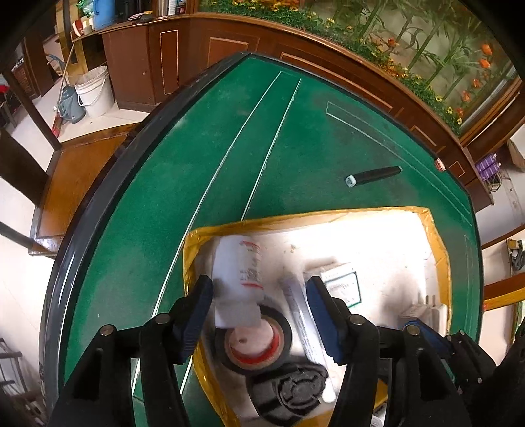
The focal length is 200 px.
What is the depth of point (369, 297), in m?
0.184
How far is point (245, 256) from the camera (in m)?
0.128
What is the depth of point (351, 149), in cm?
27.9
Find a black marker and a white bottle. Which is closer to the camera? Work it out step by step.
Black marker: pixel (374, 176), depth ~ 25.0 cm
White bottle: pixel (238, 273), depth ~ 12.2 cm
Depths: 12.2 < 25.0
Answer: white bottle
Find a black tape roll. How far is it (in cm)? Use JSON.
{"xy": [256, 345], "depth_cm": 14.6}
